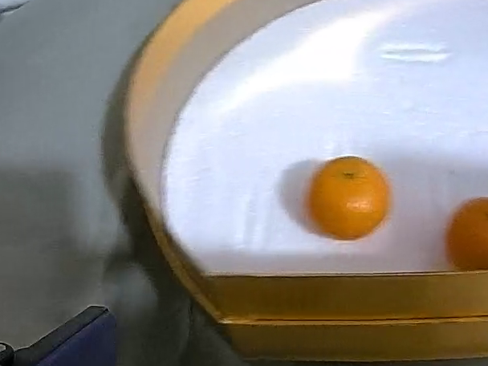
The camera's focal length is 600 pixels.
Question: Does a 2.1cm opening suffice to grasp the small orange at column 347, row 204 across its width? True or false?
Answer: False

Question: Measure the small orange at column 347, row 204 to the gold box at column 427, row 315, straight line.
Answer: roughly 7.7cm

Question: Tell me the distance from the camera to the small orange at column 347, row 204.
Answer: Roughly 31.5cm from the viewpoint.

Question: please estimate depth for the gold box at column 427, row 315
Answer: That's 26.8cm.

